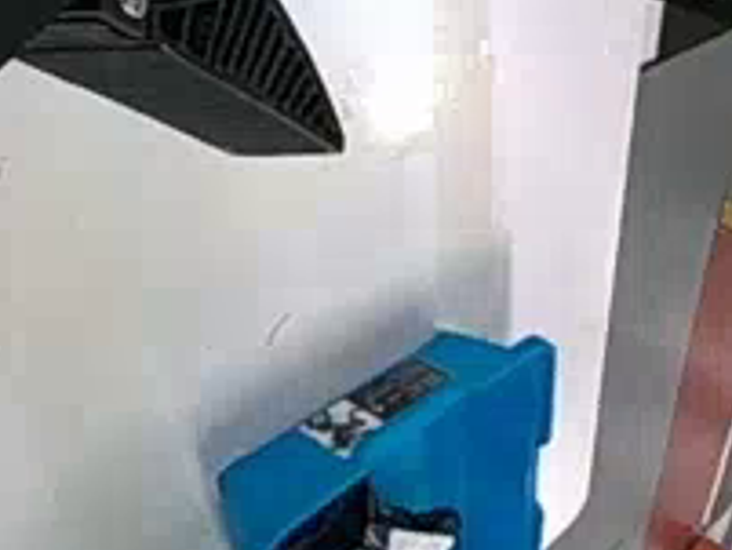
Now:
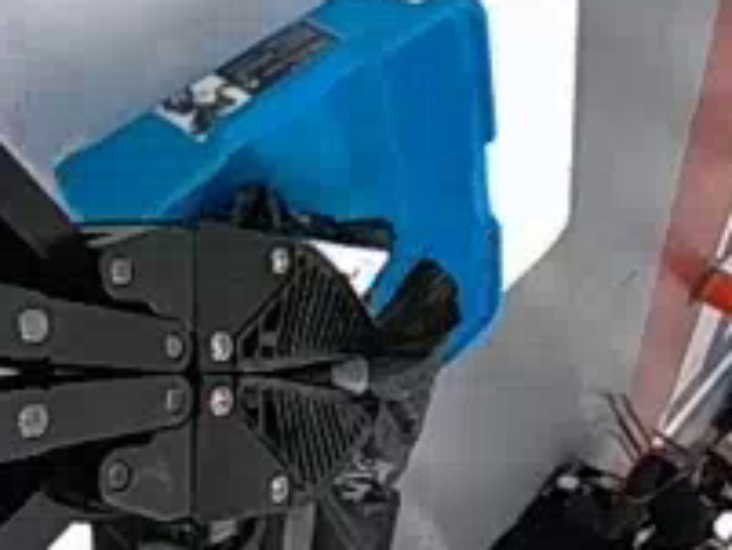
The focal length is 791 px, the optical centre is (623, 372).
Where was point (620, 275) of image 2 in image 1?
[608, 543]
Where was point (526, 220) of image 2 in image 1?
[554, 504]
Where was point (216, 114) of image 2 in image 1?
[351, 433]
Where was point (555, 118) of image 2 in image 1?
[583, 416]
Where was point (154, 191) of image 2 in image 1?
[305, 497]
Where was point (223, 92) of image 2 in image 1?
[355, 415]
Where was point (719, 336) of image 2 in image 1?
out of view
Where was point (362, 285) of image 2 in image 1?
out of view
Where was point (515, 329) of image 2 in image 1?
out of view
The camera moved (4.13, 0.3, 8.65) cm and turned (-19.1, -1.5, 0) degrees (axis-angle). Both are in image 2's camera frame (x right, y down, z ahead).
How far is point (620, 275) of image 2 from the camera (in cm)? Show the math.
Same point in image 1: (608, 543)
Lens distortion: small
Corrected for the turn = (608, 543) rotated by (19.1, 1.5, 0) degrees = (629, 276)
Disparity in x = 629 - 620 = 9 px, too small to triangulate
Depth: about 376.9 cm
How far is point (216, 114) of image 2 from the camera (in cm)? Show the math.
Same point in image 1: (351, 433)
Lens distortion: small
Corrected for the turn = (351, 433) rotated by (19.1, 1.5, 0) degrees = (366, 165)
Disparity in x = 366 - 216 = 150 px
Pixels from centre = 366 - 623 = -257 px
Depth = (focal length * move right - pixels from centre * move ahead) / disparity = (791 * 4.13 - (-257) * 8.65) / 150 = (3266.83 - (-2223.05)) / 150 = 5489.88 / 150 = 36.6 cm
